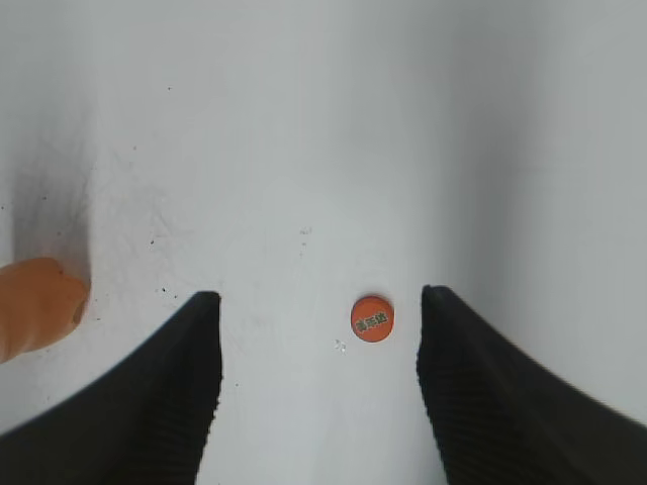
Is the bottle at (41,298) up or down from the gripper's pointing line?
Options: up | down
down
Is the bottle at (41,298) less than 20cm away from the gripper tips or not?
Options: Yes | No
No
